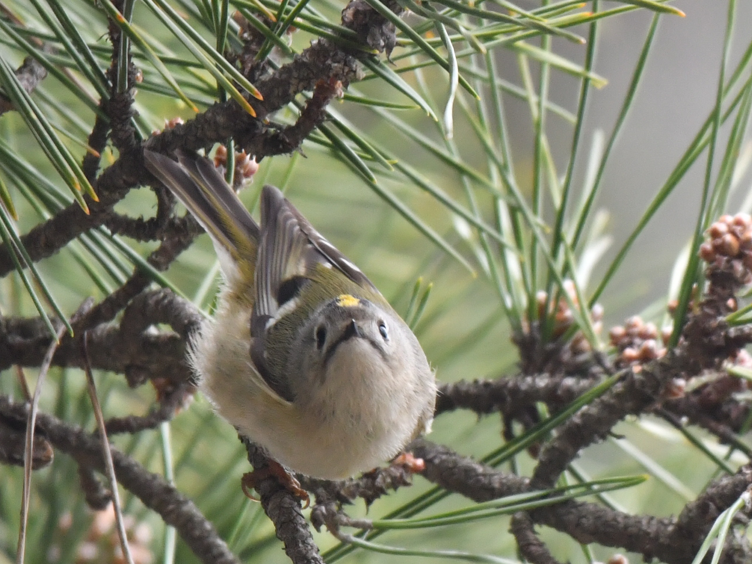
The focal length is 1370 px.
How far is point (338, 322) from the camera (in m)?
0.295
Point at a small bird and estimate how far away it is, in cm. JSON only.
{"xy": [298, 335], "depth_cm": 31.0}
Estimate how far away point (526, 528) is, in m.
0.238
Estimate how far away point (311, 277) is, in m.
0.336
